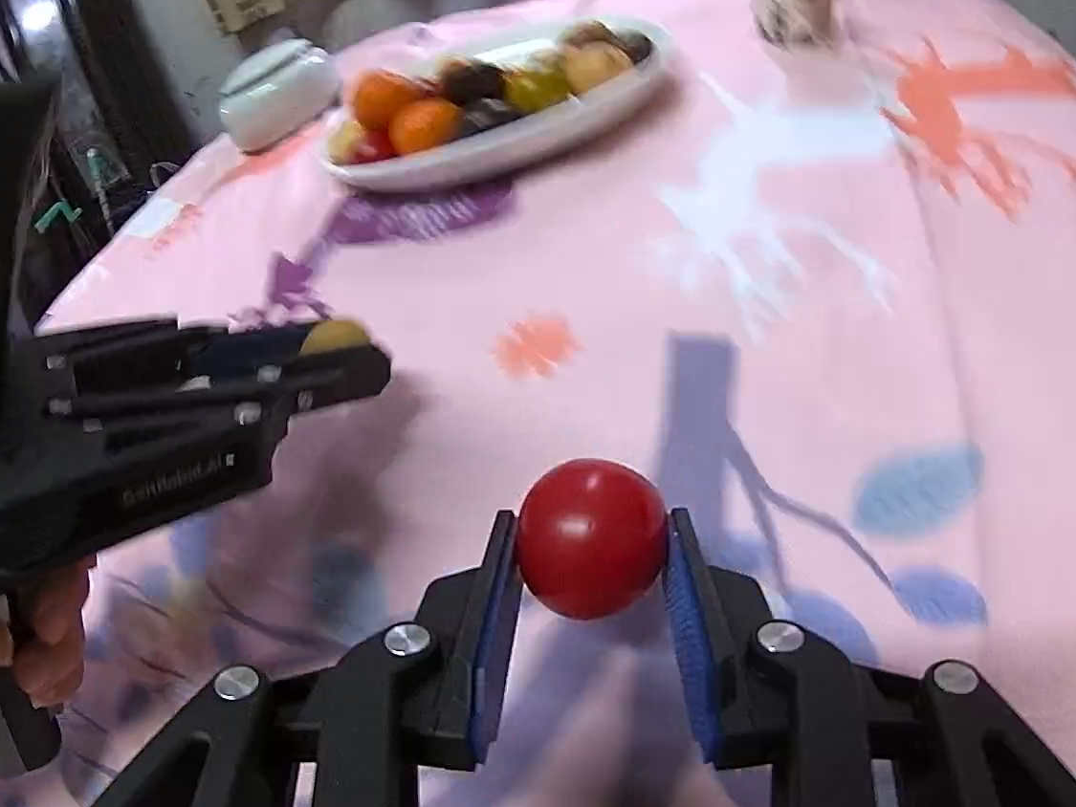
**As the image shows it, is the white jar at (281,84) left or right of the red round fruit at (590,546)?**
left

**Does sliding the red round fruit at (590,546) across to the white plate at (553,131) bring it closer to the camera or take it farther from the camera?**
farther

**Seen from the camera, does the white jar at (281,84) have to move closer or farther to get over to the red round fruit at (590,546)?**
closer

